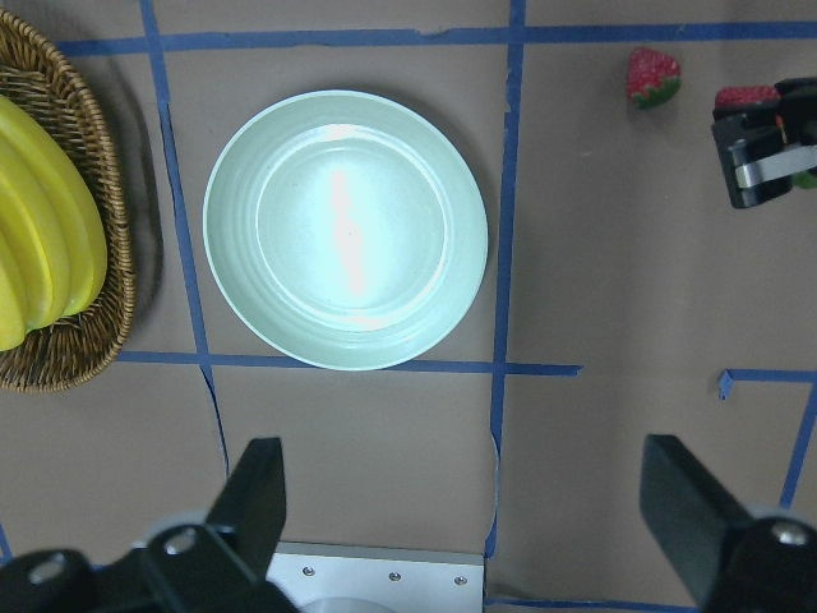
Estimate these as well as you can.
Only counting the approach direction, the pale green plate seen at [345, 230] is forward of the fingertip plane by twenty-eight centimetres.
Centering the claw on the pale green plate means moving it seven centimetres to the left and four centimetres up.
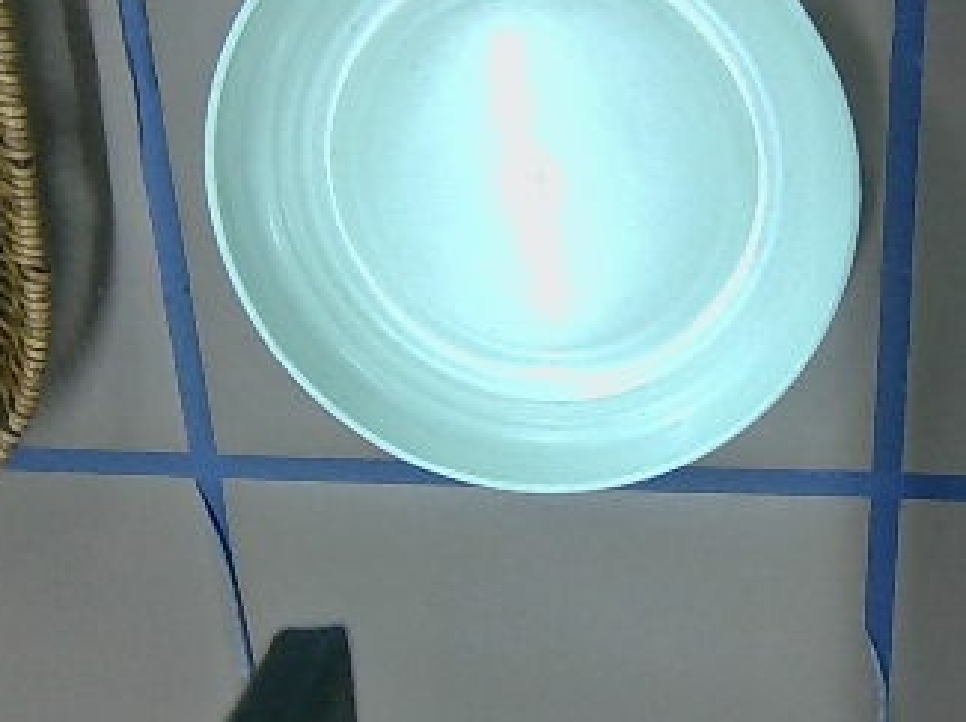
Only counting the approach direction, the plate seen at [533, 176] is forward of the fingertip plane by twenty-eight centimetres.
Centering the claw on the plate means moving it six centimetres to the left and two centimetres up.
